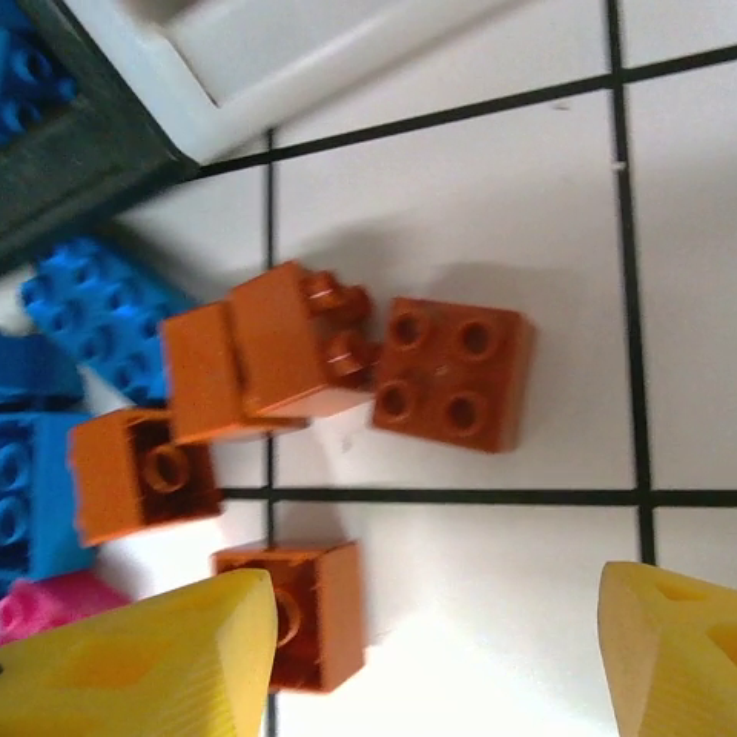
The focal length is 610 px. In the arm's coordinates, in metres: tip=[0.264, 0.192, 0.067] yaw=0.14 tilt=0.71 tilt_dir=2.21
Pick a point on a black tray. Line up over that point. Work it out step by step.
Black tray: pixel (37, 185)
Spot straight below the gripper: (521, 549)
Error right in the picture ≈ -0.117 m
Error up in the picture ≈ 0.096 m
Picture right, in the arm's axes = (cos(yaw), sin(yaw)) = (cos(0.14), sin(0.14)) = (0.990, 0.140)
Picture up, in the arm's axes = (-sin(yaw), cos(yaw)) = (-0.140, 0.990)
Move = error right × picture right + error up × picture up = -0.117 × (0.990, 0.140) + 0.096 × (-0.140, 0.990) = (-0.129, 0.079) m
New position = tip + move = (0.264, 0.192) + (-0.129, 0.079) = (0.135, 0.271) m
Distance to move = √((-0.129)² + 0.079²) = 0.151 m
Lined up to begin with (within 0.02 m)? 0.151 ≥ 0.02, so no
